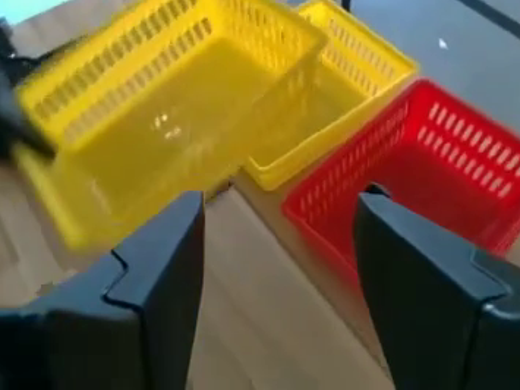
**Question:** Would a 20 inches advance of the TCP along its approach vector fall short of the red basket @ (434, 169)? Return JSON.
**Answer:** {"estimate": false}

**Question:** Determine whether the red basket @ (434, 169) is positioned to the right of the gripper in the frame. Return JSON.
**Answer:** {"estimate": true}

